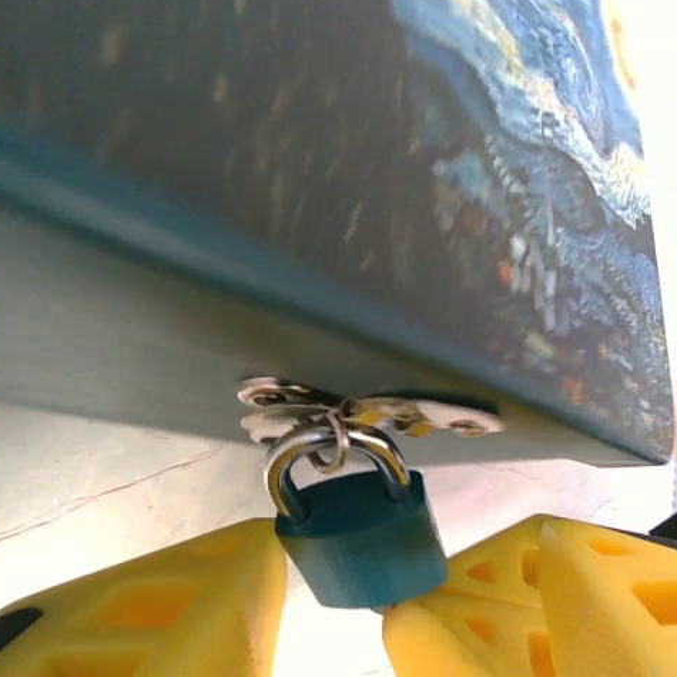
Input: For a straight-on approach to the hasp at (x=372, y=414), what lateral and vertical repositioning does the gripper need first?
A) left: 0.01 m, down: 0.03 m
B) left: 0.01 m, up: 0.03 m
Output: B
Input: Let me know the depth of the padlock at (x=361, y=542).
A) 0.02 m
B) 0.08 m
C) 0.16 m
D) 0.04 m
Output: B
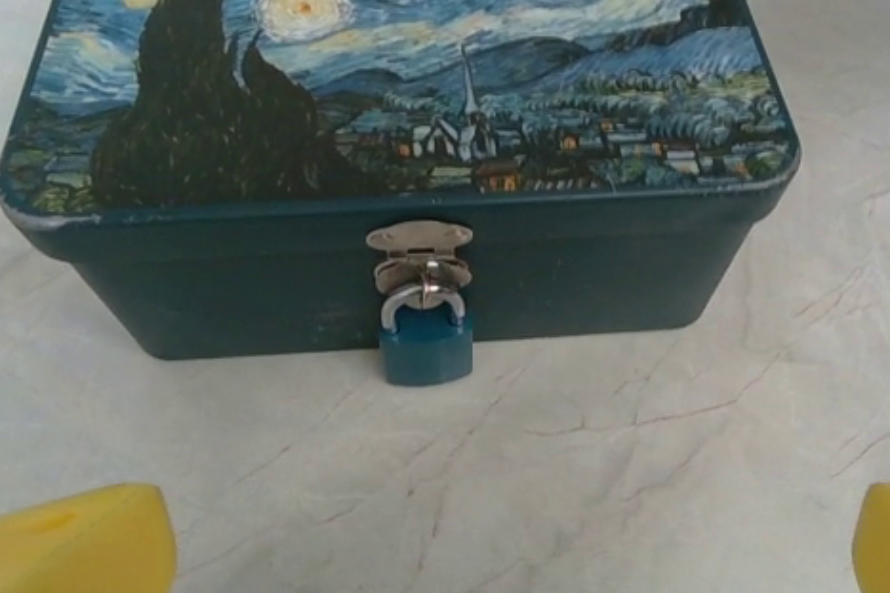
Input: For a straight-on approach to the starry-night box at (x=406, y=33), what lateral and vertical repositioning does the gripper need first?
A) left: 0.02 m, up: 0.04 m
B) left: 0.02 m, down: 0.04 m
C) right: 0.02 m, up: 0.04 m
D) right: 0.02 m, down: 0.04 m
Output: A
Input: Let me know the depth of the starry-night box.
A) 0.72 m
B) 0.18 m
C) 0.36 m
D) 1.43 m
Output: B
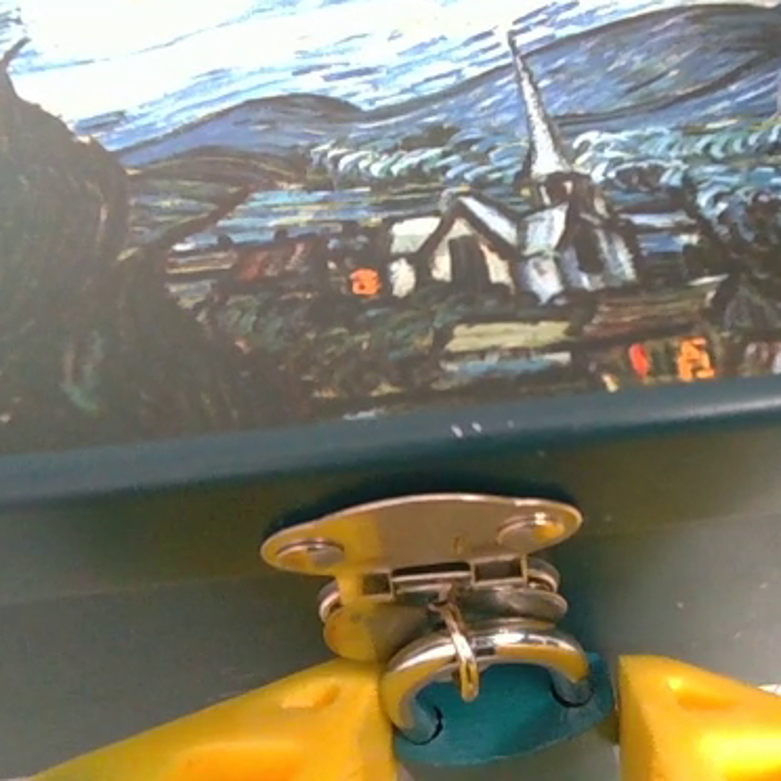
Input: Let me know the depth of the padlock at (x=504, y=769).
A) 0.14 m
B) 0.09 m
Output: B
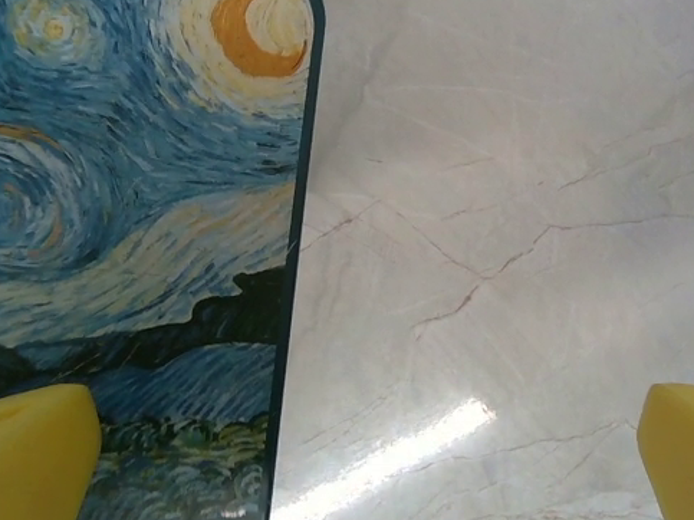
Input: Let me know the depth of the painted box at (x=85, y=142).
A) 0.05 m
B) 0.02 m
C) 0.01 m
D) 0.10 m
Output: D
